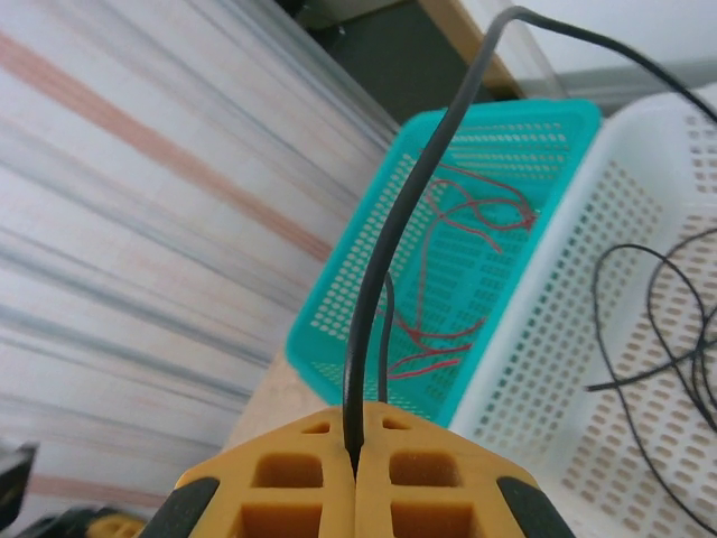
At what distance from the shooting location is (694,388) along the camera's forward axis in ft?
1.050

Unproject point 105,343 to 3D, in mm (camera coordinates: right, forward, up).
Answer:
(-375, 658, -116)

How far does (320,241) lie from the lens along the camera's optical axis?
81.0 cm

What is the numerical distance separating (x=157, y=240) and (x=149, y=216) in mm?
37

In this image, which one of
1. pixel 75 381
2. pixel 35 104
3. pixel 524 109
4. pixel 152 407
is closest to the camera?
pixel 524 109

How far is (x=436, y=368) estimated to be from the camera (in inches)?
19.44

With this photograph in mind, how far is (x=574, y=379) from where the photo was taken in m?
0.365

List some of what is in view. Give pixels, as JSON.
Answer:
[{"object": "black strand", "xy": [417, 191]}]

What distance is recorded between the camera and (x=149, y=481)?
2.460 ft

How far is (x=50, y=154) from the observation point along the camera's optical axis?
1.851 feet

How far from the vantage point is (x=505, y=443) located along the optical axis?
0.344 meters

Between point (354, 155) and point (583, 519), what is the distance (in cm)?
63.5

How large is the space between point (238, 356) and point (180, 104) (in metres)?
0.422

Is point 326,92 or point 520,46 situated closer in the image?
point 520,46

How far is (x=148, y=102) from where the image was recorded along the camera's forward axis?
0.607 metres

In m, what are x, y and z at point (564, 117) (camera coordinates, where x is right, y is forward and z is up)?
(0.190, 0.401, 0.136)

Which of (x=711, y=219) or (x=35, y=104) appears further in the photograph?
(x=35, y=104)

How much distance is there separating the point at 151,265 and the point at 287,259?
0.728 feet
